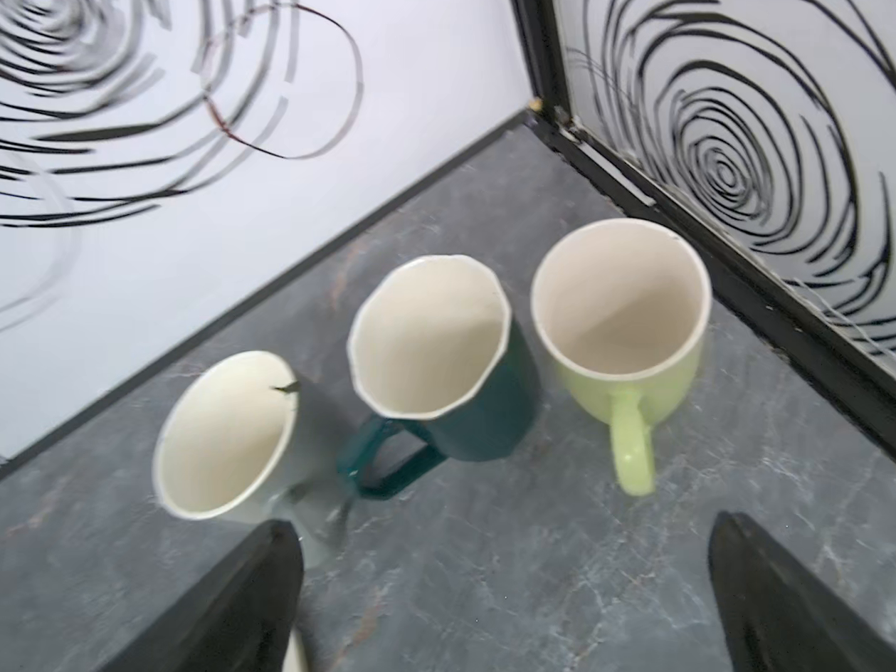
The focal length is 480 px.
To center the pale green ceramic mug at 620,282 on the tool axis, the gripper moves 0.063 metres right and 0.039 metres down.
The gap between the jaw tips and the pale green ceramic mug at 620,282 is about 0.189 metres.
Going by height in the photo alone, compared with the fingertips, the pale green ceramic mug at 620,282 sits higher.
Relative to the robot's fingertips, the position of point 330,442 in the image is higher.
